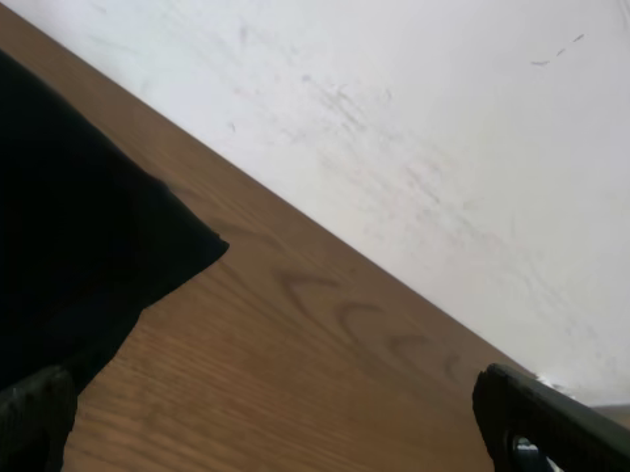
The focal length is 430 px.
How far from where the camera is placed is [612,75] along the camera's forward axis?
0.372 m

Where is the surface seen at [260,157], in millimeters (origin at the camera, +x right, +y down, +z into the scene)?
(-63, -88, 478)

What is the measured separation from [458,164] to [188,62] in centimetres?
29.2

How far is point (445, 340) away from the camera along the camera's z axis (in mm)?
695

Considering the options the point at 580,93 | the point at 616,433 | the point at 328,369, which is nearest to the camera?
the point at 616,433

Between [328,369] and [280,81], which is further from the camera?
[328,369]

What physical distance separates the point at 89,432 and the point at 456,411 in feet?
1.718

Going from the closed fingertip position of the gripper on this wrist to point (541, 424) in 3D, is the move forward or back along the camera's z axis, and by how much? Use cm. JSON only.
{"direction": "back", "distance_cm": 1.8}

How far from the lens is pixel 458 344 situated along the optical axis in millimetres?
724

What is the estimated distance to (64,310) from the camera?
0.232 m

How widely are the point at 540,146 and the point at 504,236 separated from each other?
5.79 inches

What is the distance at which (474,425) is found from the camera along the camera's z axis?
0.668 meters

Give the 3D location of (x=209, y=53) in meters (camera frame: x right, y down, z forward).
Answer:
(-0.096, -0.166, 0.378)

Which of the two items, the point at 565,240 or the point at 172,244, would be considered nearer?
the point at 172,244

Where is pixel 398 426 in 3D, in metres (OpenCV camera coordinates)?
(0.101, 0.236, 0.535)

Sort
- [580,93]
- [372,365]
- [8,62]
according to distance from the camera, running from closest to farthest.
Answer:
[8,62] → [580,93] → [372,365]

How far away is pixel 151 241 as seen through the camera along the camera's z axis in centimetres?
26.5

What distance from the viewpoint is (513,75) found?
37.7 cm

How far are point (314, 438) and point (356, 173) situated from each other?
285 millimetres

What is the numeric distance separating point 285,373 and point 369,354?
14.8 cm

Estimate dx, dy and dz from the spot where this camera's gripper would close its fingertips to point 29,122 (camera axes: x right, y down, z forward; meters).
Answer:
(-0.157, -0.100, 0.138)

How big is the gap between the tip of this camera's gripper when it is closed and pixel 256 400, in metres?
0.329

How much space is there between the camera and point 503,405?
0.088 m

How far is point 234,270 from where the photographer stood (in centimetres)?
43.3

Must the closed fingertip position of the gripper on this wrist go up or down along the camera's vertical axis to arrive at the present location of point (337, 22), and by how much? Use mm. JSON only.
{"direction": "up", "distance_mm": 208}

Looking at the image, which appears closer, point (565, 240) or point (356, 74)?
point (356, 74)

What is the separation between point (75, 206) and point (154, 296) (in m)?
0.073
